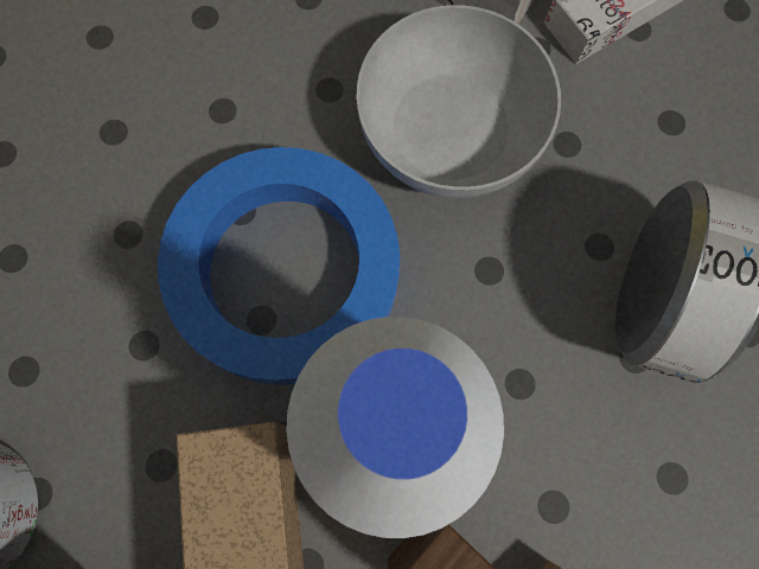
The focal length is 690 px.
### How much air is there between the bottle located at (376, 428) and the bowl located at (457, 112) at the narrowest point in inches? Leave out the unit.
3.1

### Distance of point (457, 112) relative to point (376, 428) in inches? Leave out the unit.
9.6

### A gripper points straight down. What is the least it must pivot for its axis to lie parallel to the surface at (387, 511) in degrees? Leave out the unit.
30

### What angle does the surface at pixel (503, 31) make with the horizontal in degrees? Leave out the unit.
83

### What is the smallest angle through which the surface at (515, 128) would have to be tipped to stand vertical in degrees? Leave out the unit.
53

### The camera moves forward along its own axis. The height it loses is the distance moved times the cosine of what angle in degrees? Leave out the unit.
14

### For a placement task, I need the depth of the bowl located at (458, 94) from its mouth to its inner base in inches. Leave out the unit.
1.3

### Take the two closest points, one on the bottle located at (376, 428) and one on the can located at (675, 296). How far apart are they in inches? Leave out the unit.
3.0

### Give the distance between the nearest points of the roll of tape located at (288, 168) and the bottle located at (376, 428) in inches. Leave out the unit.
0.2

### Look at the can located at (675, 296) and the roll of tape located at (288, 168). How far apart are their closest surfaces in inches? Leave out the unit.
4.2

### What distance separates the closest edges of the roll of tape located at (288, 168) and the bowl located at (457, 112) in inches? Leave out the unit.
0.4

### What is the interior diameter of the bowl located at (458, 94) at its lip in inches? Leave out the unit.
3.7

